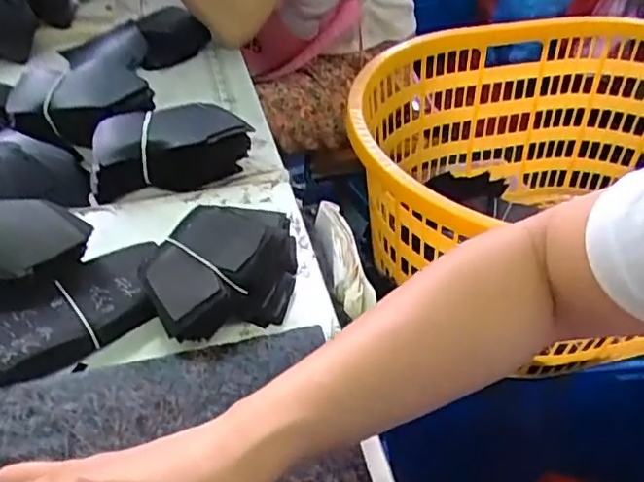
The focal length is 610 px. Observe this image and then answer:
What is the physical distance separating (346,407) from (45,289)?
274 mm

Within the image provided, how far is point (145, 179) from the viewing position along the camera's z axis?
1.945 feet

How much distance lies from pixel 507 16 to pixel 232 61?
1.239m

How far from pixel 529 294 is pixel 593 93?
752 millimetres

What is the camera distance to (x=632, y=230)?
0.933 ft

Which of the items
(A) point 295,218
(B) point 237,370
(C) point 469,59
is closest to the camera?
(B) point 237,370

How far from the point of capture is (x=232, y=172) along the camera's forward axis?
2.019 ft

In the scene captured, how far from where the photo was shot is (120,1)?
965 mm

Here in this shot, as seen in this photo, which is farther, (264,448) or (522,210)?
(522,210)

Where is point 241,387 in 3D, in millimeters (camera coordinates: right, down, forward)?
(-51, 94, 392)

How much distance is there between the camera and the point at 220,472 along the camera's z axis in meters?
0.262

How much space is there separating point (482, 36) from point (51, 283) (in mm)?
677

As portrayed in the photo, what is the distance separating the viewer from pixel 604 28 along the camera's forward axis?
2.910ft

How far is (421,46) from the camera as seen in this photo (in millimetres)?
833

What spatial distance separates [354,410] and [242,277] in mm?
153

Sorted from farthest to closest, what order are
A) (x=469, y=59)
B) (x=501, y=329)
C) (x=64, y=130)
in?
(x=469, y=59), (x=64, y=130), (x=501, y=329)

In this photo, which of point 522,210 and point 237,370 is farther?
point 522,210

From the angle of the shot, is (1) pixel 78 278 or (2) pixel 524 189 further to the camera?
(2) pixel 524 189

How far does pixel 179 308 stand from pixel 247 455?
0.164 meters

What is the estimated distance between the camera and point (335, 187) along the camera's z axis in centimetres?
153.2

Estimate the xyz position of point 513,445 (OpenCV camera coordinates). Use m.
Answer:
(0.291, 0.312, 0.932)

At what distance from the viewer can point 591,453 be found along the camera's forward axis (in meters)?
0.916

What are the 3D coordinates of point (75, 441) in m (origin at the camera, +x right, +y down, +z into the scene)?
(-0.146, 0.119, 0.363)
